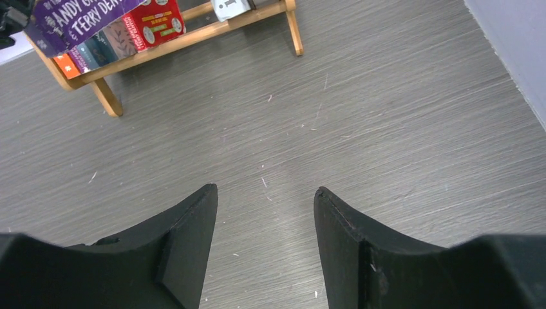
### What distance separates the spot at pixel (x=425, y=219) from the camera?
368 millimetres

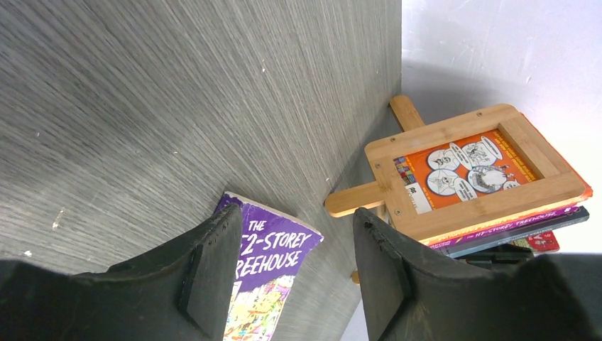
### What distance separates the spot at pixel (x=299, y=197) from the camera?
325 millimetres

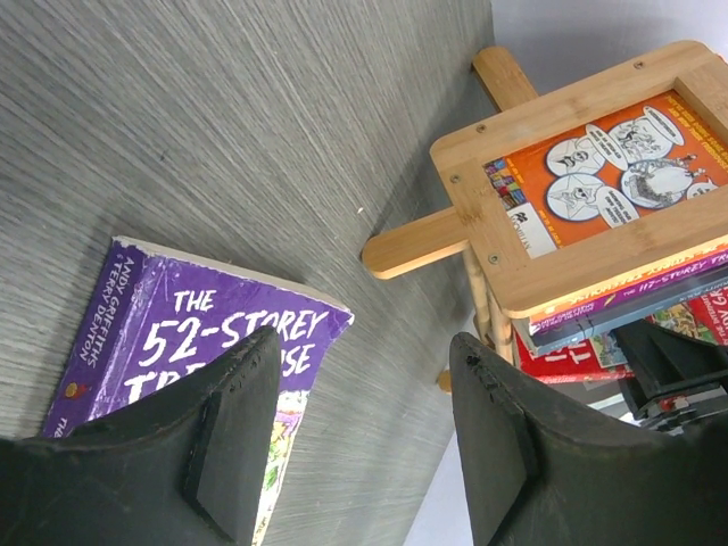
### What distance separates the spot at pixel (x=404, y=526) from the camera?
760 millimetres

